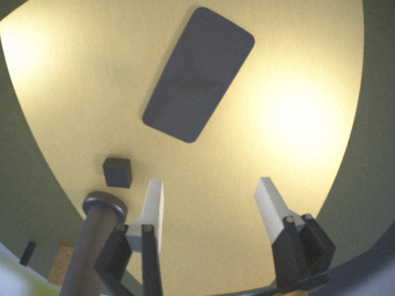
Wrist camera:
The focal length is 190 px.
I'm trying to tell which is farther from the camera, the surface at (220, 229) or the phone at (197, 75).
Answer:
Looking at the surface at (220, 229) and the phone at (197, 75), the one further back is the surface at (220, 229).
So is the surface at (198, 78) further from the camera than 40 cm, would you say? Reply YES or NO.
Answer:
NO
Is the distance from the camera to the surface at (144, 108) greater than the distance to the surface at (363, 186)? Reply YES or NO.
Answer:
NO
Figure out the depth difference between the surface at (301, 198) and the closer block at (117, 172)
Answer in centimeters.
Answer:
Relative to the camera, the surface at (301, 198) is deeper than the block at (117, 172) by 9.5 cm.
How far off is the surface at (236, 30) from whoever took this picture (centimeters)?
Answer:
From the lens, the surface at (236, 30) is about 18.1 cm away.
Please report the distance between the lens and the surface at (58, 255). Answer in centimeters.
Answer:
In this image, the depth of the surface at (58, 255) is roughly 171.7 cm.
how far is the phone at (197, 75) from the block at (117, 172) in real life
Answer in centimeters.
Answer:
A string stretched from the block at (117, 172) to the phone at (197, 75) would measure 17.2 cm.
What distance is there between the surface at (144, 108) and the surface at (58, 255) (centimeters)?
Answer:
In the real scene, the surface at (144, 108) and the surface at (58, 255) are separated by 268.0 cm, point to point.
